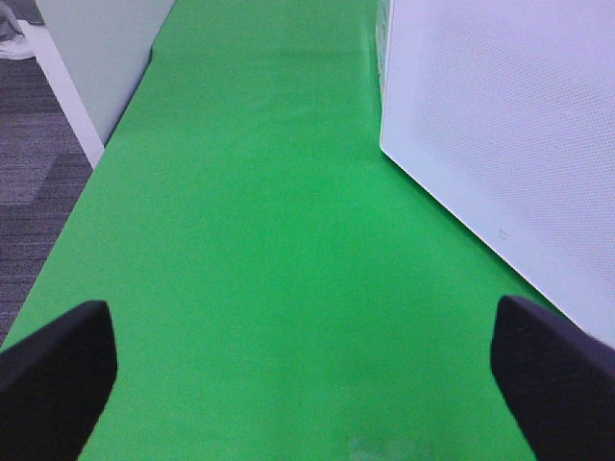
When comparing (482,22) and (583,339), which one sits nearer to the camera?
(583,339)

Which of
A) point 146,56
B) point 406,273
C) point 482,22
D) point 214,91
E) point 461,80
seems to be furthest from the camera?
point 146,56

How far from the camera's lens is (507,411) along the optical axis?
13.72 inches

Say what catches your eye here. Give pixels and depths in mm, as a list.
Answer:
- door [509, 126]: 363 mm

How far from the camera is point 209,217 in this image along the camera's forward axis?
1.627ft

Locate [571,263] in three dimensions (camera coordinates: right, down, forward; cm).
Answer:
(20.4, 4.2, 36.7)

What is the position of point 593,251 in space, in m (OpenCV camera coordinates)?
(0.207, 0.030, 0.345)

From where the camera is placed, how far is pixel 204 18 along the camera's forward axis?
79.6cm

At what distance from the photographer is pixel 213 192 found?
1.708ft

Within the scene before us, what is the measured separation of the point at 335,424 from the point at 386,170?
27.7 centimetres

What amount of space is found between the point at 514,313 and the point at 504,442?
27.8 cm

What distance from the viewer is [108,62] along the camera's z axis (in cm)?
61.5

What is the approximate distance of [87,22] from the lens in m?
0.568

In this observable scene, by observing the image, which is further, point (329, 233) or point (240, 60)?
point (240, 60)

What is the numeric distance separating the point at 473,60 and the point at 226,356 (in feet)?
1.007

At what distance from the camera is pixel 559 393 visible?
0.095 metres

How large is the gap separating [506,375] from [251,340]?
1.007 feet

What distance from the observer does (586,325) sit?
38.2cm
